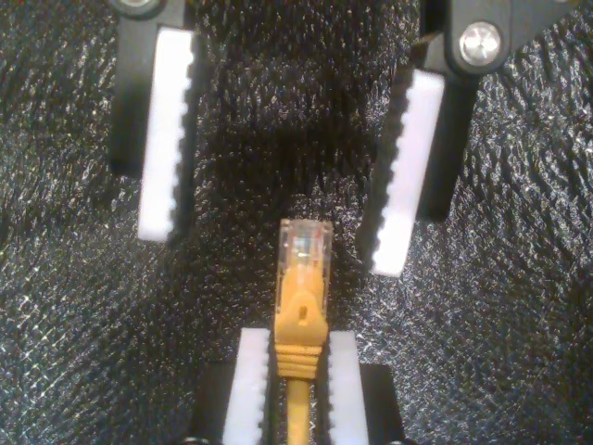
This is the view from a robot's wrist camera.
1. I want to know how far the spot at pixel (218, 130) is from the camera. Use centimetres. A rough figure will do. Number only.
38
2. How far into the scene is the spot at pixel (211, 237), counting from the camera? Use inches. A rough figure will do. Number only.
15
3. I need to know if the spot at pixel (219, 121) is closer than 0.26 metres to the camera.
no
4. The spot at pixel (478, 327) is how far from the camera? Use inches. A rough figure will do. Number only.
15
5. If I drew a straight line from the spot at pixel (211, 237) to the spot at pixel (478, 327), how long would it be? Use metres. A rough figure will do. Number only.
0.19
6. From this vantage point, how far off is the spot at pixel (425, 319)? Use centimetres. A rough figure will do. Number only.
37
